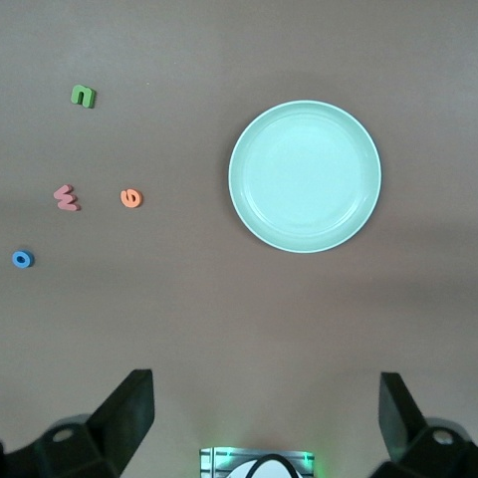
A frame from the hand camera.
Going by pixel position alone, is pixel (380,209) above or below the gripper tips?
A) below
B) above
B
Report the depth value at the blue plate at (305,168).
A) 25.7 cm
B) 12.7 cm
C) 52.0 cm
C
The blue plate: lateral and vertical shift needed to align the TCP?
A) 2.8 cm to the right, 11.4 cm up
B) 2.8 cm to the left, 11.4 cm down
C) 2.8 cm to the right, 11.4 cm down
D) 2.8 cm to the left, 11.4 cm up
A
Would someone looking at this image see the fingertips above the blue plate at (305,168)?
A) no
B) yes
A
